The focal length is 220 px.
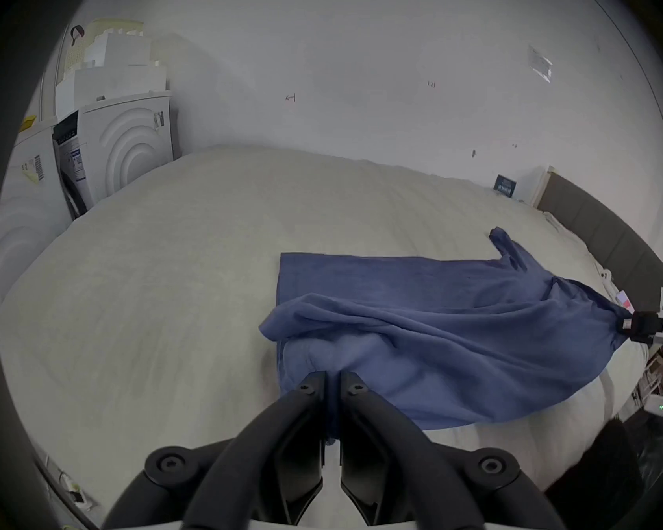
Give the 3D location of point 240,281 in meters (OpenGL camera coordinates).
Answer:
(-0.113, -0.020, -0.262)

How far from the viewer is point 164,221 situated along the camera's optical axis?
34.6 centimetres

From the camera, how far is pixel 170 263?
0.268 metres

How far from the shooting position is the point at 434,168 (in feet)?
3.462

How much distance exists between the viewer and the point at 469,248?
1.367 ft

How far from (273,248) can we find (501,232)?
53.3 centimetres

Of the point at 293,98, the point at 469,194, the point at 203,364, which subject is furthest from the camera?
the point at 293,98

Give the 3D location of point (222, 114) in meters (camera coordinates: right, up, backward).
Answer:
(-0.549, 0.771, -0.885)

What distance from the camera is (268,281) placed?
0.884ft

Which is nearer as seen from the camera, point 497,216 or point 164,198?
point 164,198

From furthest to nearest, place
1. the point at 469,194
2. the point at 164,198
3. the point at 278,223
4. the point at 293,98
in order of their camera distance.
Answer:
the point at 293,98, the point at 469,194, the point at 164,198, the point at 278,223

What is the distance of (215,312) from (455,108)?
4.259 ft

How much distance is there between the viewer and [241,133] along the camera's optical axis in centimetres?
95.5

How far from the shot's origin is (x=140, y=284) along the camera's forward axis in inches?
9.02

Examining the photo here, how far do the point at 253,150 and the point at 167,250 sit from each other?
2.390 feet

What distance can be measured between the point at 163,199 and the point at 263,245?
0.333m

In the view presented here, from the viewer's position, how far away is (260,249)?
31.5 cm

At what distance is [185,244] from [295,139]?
90.5cm

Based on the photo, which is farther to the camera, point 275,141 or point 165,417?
point 275,141

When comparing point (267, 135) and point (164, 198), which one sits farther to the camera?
point (267, 135)

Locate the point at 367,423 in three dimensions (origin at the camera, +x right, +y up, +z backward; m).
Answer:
(0.012, -0.055, -0.064)

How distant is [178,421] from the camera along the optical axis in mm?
128

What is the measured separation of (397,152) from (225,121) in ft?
2.937
